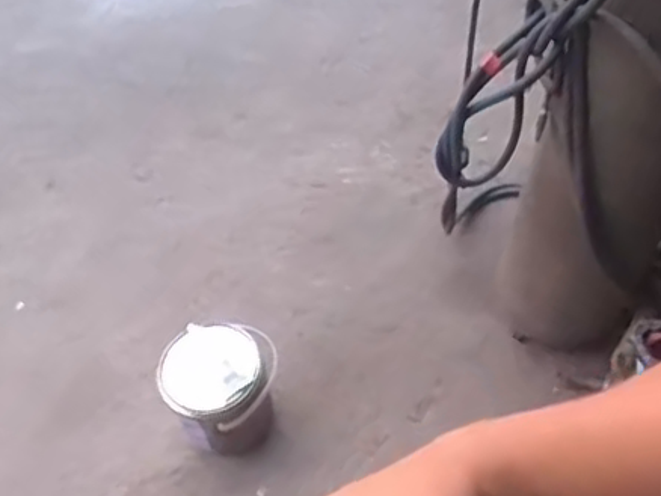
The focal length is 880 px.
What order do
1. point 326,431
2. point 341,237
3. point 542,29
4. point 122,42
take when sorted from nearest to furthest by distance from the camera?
1. point 542,29
2. point 326,431
3. point 341,237
4. point 122,42

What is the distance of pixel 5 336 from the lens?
1646 millimetres

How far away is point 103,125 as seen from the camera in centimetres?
186.3

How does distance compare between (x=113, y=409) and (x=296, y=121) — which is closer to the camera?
(x=113, y=409)

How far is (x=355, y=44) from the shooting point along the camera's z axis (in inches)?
81.95

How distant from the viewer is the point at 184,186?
179.8 cm

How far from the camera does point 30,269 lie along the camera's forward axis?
1.714 m

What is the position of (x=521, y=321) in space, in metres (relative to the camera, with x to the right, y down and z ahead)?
(0.328, 0.127, 1.493)

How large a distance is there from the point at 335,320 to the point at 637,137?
703mm

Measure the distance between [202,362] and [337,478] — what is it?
30.2 centimetres

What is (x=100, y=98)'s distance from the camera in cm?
190.7

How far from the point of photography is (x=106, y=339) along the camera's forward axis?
1.645m

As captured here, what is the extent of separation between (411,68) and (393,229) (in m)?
0.517

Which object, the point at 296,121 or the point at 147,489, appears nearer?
the point at 147,489

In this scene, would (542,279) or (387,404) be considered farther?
(387,404)

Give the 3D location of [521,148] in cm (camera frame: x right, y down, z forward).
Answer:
(40.1, -20.9, 181.6)

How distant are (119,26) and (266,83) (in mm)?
390

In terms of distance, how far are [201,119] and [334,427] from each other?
73.4cm

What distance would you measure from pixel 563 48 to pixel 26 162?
124.5 centimetres

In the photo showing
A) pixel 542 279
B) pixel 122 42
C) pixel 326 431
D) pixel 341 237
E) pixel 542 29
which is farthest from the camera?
pixel 122 42

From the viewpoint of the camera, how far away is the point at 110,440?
1.506 m

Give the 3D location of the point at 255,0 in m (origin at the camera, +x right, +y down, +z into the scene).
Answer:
(-0.181, -0.599, 2.112)

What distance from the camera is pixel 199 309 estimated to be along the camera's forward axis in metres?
1.682
